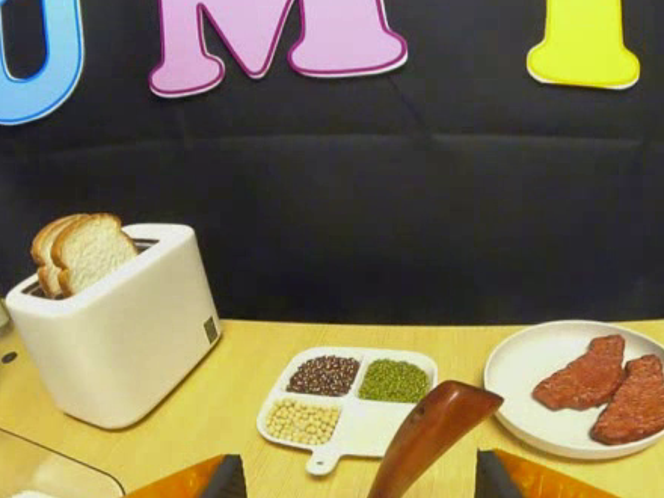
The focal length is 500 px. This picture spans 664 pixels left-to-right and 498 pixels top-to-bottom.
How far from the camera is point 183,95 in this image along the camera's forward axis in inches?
24.27

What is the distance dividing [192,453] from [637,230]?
0.625 meters

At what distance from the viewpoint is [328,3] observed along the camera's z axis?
534mm

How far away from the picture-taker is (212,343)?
557mm

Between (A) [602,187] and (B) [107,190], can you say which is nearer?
(A) [602,187]

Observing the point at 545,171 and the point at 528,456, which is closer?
the point at 528,456

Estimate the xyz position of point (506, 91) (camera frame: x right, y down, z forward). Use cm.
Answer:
(21.3, -22.1, 54.0)

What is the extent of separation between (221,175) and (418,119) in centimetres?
28.2

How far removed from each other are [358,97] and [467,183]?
185mm

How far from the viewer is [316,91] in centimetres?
58.5

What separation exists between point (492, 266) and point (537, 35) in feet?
1.157

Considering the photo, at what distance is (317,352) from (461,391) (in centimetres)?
33.7

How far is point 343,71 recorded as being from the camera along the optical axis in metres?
0.569

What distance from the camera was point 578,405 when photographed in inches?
14.42

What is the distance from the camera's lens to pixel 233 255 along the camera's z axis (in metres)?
0.703

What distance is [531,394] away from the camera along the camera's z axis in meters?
0.402

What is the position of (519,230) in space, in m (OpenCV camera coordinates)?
(0.248, -0.028, 0.607)

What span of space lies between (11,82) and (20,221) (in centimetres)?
28.7

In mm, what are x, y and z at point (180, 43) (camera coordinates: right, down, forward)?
(-210, -318, 585)

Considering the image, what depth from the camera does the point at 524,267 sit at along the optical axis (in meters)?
0.626

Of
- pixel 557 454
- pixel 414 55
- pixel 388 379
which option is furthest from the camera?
pixel 414 55

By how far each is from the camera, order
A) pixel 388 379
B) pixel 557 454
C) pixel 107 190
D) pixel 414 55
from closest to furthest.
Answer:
pixel 557 454 → pixel 388 379 → pixel 414 55 → pixel 107 190

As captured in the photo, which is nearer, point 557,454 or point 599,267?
point 557,454
